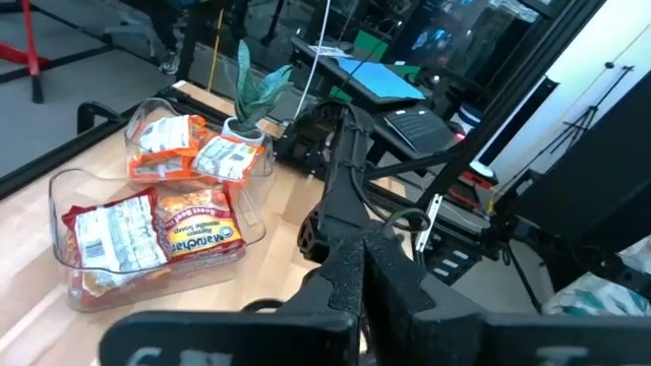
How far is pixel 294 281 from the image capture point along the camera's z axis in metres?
0.588

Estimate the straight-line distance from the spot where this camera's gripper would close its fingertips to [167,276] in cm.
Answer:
42.4

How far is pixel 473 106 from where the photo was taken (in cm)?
353.1

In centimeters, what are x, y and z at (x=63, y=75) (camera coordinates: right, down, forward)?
(-166.4, -69.5, 204.5)

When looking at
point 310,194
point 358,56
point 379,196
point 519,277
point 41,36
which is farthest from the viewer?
point 519,277

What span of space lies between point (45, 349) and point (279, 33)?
3.632 metres

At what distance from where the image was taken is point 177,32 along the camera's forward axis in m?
2.692

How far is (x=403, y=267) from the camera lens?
0.077 metres

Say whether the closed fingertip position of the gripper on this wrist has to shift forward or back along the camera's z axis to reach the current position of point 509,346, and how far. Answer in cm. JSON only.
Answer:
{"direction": "back", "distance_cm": 7.4}

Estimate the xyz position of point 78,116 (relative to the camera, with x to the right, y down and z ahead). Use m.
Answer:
(-0.496, -0.139, 0.646)

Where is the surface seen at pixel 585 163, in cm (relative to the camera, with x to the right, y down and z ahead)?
(218.4, -19.6, 277.0)

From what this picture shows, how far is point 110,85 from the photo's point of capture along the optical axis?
218.1 centimetres

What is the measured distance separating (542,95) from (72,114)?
3458 mm

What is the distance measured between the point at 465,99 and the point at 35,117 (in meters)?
3.557

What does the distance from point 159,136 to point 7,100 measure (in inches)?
71.77

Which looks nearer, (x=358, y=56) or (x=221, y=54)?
(x=358, y=56)

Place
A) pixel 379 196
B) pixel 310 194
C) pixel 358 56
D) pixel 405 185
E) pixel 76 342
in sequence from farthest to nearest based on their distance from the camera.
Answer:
pixel 358 56 → pixel 405 185 → pixel 379 196 → pixel 310 194 → pixel 76 342

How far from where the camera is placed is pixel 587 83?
2813 millimetres

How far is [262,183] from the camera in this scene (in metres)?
0.757

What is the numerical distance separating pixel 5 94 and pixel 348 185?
2.230 metres

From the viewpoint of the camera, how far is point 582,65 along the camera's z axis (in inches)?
107.99

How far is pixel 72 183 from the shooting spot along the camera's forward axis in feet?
1.761

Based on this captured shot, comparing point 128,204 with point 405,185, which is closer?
point 128,204

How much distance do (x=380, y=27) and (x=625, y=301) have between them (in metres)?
2.868

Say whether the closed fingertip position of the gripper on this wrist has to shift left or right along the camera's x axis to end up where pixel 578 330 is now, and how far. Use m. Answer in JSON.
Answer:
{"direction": "right", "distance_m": 0.017}

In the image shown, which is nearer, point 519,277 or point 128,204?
point 128,204

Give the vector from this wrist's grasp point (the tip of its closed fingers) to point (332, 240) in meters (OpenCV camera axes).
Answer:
(-0.006, 0.037, 0.231)
